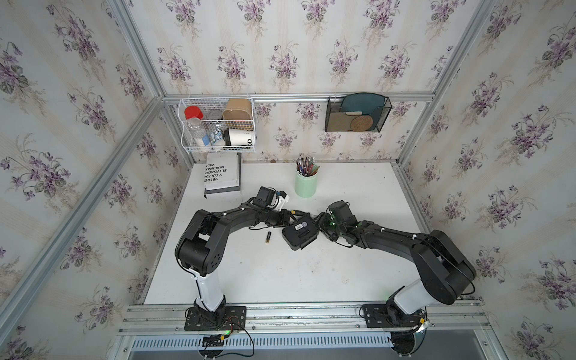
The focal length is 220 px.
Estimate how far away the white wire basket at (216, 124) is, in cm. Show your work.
Real size ≈ 23.5 cm
Endpoints: (216, 97), (217, 152)
Apparent size = √((217 − 216)² + (152 − 97)²) = 55 px
Distance = focal length × real size ÷ apparent size = 220 × 23.5 ÷ 55 = 94.0 cm
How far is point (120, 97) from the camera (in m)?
0.752
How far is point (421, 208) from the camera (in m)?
1.092
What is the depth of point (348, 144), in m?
1.206
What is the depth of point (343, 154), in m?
1.257
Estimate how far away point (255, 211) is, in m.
0.698
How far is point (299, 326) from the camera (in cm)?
73.7
